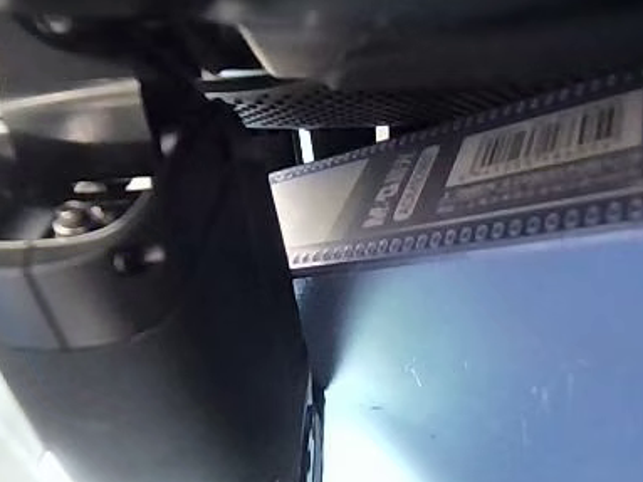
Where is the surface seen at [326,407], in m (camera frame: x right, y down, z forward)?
(0.001, 0.036, 0.109)

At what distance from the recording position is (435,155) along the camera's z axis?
89mm

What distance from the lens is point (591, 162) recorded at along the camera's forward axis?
0.226 feet

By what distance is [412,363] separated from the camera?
0.290 ft

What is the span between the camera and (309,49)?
0.052 metres

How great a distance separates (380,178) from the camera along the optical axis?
95 mm

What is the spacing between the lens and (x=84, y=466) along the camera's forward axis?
0.063 meters

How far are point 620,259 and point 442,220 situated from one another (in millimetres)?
26

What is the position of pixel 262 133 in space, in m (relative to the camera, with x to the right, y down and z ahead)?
(-0.010, -0.019, 0.091)

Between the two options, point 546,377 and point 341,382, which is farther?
point 341,382

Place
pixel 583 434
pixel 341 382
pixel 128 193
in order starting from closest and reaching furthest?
pixel 128 193
pixel 583 434
pixel 341 382

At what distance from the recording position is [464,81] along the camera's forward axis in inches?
2.31

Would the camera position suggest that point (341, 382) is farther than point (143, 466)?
Yes

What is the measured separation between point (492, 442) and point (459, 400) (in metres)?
0.010

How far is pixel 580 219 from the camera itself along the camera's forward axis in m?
0.064

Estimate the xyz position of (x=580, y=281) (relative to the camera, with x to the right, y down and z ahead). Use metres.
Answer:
(0.034, 0.005, 0.064)

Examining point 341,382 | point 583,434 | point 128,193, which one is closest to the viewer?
point 128,193

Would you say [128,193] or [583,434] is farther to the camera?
[583,434]

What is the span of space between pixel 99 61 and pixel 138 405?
0.035 m

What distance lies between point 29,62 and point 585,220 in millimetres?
63

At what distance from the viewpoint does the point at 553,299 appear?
6.8 cm

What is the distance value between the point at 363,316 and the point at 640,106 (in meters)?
0.052

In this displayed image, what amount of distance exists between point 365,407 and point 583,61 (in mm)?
75
